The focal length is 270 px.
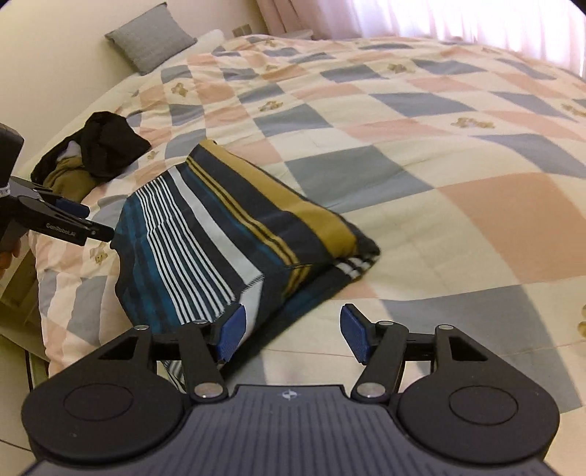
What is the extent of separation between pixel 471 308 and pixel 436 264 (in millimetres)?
56

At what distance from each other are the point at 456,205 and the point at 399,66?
0.578 metres

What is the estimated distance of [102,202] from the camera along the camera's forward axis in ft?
1.944

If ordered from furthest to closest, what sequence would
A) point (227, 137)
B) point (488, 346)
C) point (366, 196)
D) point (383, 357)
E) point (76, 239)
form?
1. point (227, 137)
2. point (366, 196)
3. point (76, 239)
4. point (488, 346)
5. point (383, 357)

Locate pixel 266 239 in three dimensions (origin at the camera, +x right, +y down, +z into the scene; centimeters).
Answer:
(-2.7, -1.1, 29.5)

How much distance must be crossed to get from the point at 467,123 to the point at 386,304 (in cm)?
34.2

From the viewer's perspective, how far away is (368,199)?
31.5cm

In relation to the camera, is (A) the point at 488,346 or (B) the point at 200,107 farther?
(B) the point at 200,107

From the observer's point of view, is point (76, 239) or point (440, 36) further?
point (440, 36)

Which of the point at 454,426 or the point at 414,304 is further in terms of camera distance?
the point at 414,304

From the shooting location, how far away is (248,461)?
3.8 cm

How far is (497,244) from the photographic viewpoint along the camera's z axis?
8.18 inches

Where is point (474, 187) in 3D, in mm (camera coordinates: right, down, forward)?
(198, -68, 243)

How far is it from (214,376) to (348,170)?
34.3cm

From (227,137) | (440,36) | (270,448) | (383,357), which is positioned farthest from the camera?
(440,36)

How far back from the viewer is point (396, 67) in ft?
1.909

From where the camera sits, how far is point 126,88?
3.486 feet

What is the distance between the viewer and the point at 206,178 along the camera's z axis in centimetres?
42.3

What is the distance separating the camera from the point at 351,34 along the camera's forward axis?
132.0cm

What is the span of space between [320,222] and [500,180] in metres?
0.213

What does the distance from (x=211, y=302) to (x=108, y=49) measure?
1.663 meters

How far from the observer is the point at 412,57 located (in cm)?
59.2

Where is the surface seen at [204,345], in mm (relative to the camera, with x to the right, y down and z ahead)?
(-27, 30, 78)
